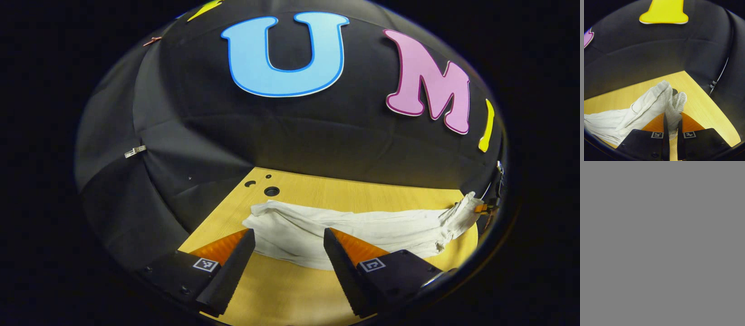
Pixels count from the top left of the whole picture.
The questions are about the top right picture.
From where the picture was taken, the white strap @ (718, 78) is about 37.4 centimeters away.
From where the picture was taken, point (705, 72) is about 39.8 centimeters away.
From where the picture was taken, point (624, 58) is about 23.5 centimeters away.
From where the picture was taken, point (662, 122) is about 9.4 centimeters away.
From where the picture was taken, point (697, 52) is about 31.4 centimeters away.
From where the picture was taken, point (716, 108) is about 20.3 centimeters away.
